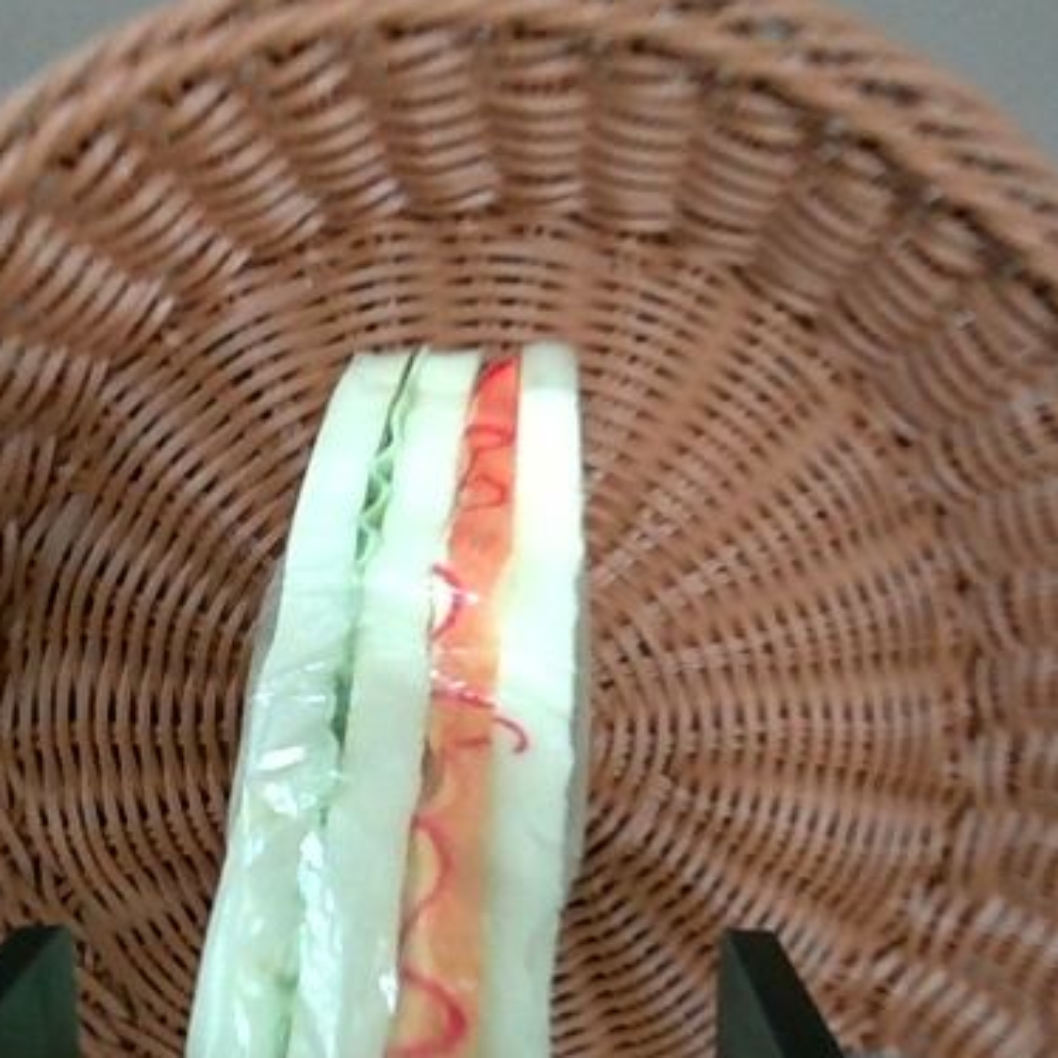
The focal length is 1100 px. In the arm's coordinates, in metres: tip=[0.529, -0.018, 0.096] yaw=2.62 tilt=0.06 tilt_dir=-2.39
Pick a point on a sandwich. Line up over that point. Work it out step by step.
Sandwich: at (405, 779)
Going straight down, the gripper lands at: (404, 948)
Error right in the image ≈ 0.001 m
Error up in the image ≈ 0.027 m
Image right, in the arm's axes = (cos(yaw), sin(yaw)) = (cos(2.62), sin(2.62)) = (-0.867, 0.498)
Image up, in the arm's axes = (-sin(yaw), cos(yaw)) = (-0.498, -0.867)
Move = error right × image right + error up × image up = 0.001 × (-0.867, 0.498) + 0.027 × (-0.498, -0.867) = (-0.014, -0.023) m
Goal = tip + move = (0.529, -0.018) + (-0.014, -0.023) = (0.515, -0.041) m
Distance to move = √((-0.014)² + (-0.023)²) = 0.027 m
Lined up already (within 0.02 m)? 0.027 ≥ 0.02, so no
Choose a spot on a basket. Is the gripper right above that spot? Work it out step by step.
Basket: at (932, 473)
Going straight down, the gripper lands at: (404, 948)
Error right in the image ≈ 0.113 m
Error up in the image ≈ 0.070 m
Image right, in the arm's axes = (cos(yaw), sin(yaw)) = (cos(2.62), sin(2.62)) = (-0.867, 0.498)
Image up, in the arm's axes = (-sin(yaw), cos(yaw)) = (-0.498, -0.867)
Move = error right × image right + error up × image up = 0.113 × (-0.867, 0.498) + 0.070 × (-0.498, -0.867) = (-0.133, -0.004) m
Goal = tip + move = (0.529, -0.018) + (-0.133, -0.004) = (0.396, -0.022) m
Distance to move = √((-0.133)² + (-0.004)²) = 0.133 m
Lined up (within 0.02 m)? 0.133 ≥ 0.02, so no
